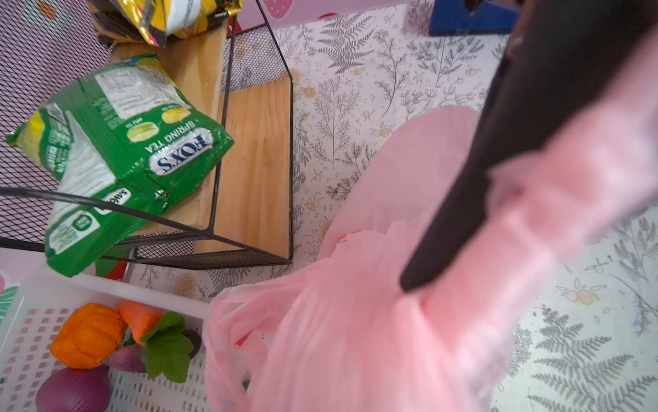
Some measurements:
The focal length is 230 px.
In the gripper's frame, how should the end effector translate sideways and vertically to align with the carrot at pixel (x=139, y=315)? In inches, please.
8.5 in to the left, 5.5 in down

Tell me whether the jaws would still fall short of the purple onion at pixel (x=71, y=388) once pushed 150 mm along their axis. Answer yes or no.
No

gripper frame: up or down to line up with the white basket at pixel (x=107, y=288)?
Down

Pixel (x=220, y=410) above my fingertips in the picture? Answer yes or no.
No

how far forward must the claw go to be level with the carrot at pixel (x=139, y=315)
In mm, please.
Roughly 142 mm

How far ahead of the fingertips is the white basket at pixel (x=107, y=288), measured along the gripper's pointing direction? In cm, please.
Roughly 13.3 cm

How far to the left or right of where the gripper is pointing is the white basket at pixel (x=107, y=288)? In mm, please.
228 mm to the left

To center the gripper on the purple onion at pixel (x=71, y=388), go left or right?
Left

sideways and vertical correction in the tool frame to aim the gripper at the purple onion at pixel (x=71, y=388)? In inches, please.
11.8 in to the left, 8.3 in down

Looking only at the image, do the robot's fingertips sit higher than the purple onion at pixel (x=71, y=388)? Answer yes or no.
Yes

